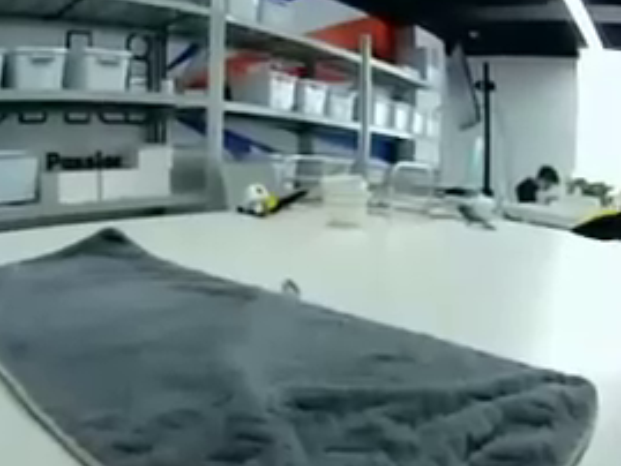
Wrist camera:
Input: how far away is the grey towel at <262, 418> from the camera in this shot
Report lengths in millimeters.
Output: 268 mm
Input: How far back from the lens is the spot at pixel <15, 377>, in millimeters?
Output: 286 mm
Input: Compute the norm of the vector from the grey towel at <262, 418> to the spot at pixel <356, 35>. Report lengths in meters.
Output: 5.108 m
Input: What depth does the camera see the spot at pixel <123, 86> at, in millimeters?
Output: 2391 mm
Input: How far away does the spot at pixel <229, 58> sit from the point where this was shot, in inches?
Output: 144.6 in
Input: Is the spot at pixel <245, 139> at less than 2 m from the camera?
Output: no
